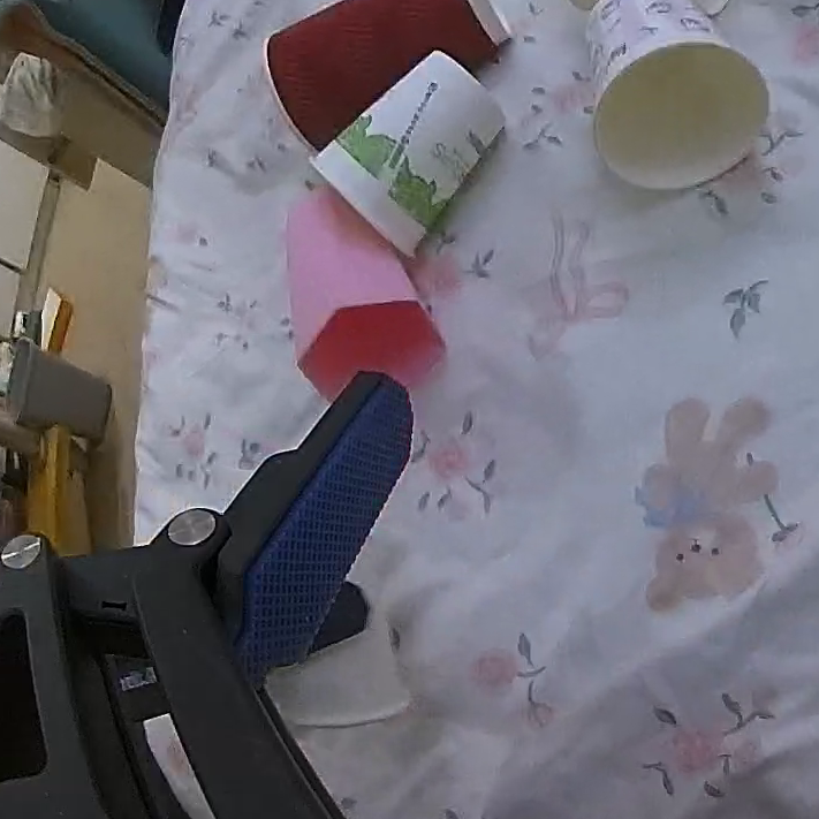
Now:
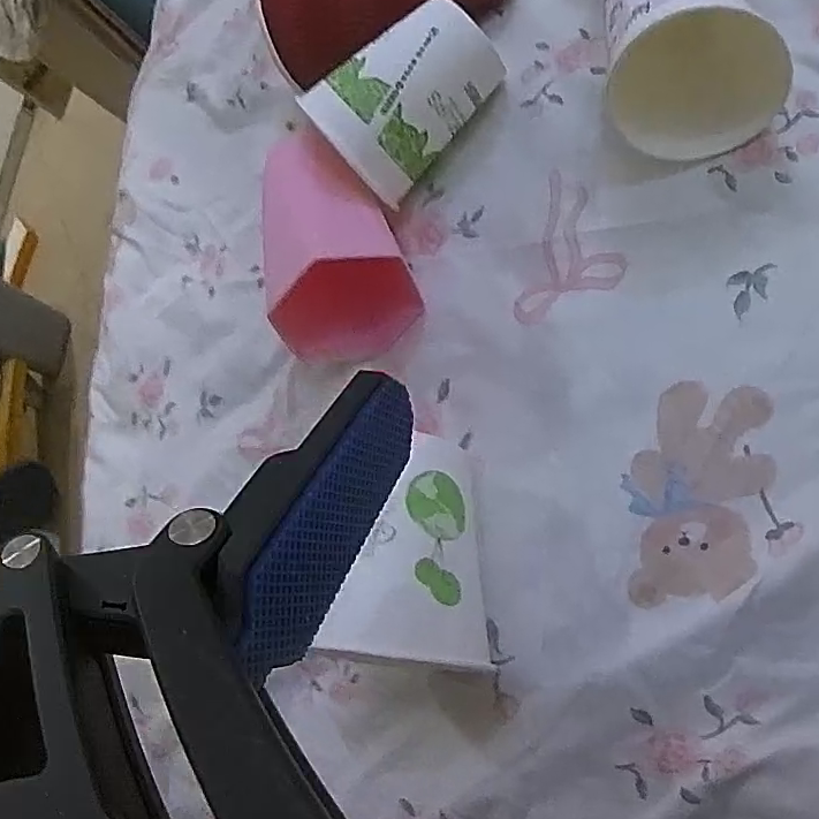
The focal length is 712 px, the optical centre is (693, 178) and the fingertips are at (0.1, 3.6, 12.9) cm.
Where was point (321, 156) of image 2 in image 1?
[339, 211]
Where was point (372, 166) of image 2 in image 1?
[386, 217]
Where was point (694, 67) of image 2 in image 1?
[674, 101]
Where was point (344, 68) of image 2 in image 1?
[353, 127]
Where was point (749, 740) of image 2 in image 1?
[766, 733]
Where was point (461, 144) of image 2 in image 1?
[469, 190]
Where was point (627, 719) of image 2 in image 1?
[651, 719]
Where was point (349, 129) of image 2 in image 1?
[361, 185]
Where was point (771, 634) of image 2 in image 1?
[781, 630]
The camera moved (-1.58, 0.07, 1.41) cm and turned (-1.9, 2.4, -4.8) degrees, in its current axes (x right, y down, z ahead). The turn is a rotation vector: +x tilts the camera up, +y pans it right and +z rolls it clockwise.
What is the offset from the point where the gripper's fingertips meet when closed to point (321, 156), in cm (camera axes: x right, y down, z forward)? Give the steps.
Same point in image 1: (339, 211)
Lens distortion: significant, but it mostly cancels in the depth
With the camera's turn undone = (339, 211) rotated by (1.9, -2.4, 4.8) degrees = (301, 156)
Disparity in x = 301 - 321 = -20 px
Pixels from centre = 301 - 693 = -392 px
Depth = (focal length * move right - pixels from centre * move ahead) / disparity = (712 * (-1.58) - (-392) * 1.41) / (-20) = (-1124.96 - (-552.72)) / (-20) = -572.24 / (-20) = 28.6 cm
Right of the camera ≈ -16.5 cm
Down from the camera ≈ -1.0 cm
Offset = (right, down, depth) - fingertips = (-16.5, -1.0, 28.6) - (0.1, 3.6, 12.9) = (-16.6, -4.6, 15.7) cm
Would the fingertips close on that exact spot? no
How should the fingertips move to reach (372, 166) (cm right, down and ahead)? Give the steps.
Same point in image 1: (386, 217)
Lens distortion: significant, but it mostly cancels in the depth
With the camera's turn undone = (386, 217) rotated by (1.9, -2.4, 4.8) degrees = (349, 166)
Disparity in x = 349 - 372 = -23 px
Pixels from centre = 349 - 693 = -344 px
Depth = (focal length * move right - pixels from centre * move ahead) / disparity = (712 * (-1.58) - (-344) * 1.41) / (-23) = (-1124.96 - (-485.04)) / (-23) = -639.92 / (-23) = 27.8 cm
Right of the camera ≈ -13.5 cm
Down from the camera ≈ -0.5 cm
Offset = (right, down, depth) - fingertips = (-13.5, -0.5, 27.8) - (0.1, 3.6, 12.9) = (-13.6, -4.1, 14.9) cm
Would the fingertips close on that exact spot? no
